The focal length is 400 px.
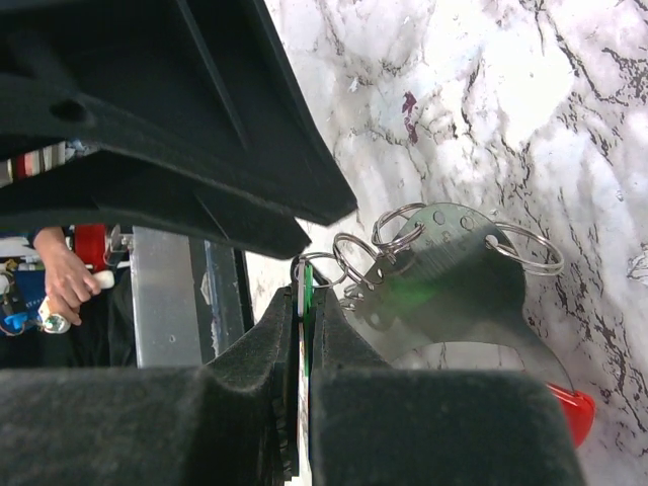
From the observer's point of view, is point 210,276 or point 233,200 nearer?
point 233,200

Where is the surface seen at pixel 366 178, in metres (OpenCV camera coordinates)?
(0.021, -0.036, 0.212)

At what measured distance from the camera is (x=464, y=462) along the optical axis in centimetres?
2.9

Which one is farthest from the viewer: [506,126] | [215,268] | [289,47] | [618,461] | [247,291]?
[215,268]

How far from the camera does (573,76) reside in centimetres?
12.6

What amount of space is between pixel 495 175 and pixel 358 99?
97mm

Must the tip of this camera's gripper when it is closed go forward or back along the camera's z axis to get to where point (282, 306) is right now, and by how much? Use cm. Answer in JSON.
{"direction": "back", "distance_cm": 3.0}

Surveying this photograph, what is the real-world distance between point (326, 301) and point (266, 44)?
82 millimetres

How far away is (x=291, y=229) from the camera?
16.9cm

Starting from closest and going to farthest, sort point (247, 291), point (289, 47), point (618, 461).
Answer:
point (618, 461), point (289, 47), point (247, 291)

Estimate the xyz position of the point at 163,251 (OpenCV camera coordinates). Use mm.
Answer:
(-247, 9, 599)

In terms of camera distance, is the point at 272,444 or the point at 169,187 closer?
the point at 272,444

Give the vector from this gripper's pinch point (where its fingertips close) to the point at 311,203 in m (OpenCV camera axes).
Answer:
(0.001, -0.033, -0.026)

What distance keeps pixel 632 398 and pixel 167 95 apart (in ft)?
0.530

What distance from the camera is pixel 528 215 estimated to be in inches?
5.52

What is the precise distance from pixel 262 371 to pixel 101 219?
114 mm

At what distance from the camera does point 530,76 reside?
138 mm

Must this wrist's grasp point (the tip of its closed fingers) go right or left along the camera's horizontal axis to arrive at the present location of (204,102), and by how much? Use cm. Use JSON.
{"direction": "left", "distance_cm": 3.1}

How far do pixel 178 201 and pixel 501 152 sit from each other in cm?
12.5

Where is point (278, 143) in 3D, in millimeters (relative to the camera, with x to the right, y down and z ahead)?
(-15, -32, 124)

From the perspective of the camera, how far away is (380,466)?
0.029 m

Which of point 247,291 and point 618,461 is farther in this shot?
point 247,291

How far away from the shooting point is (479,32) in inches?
6.05

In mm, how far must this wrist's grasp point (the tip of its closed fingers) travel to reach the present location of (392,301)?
36

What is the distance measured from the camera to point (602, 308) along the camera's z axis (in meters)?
0.121

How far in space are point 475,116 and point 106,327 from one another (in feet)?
3.879

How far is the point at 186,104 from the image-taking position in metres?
0.114
